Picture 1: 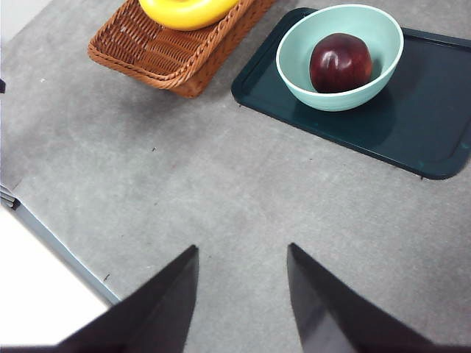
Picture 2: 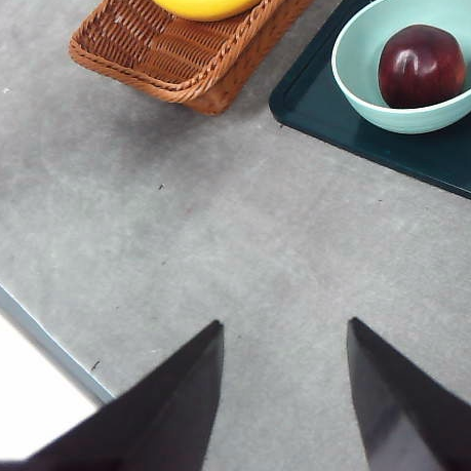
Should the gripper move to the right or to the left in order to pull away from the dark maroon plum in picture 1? left
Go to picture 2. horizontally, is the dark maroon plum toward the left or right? right
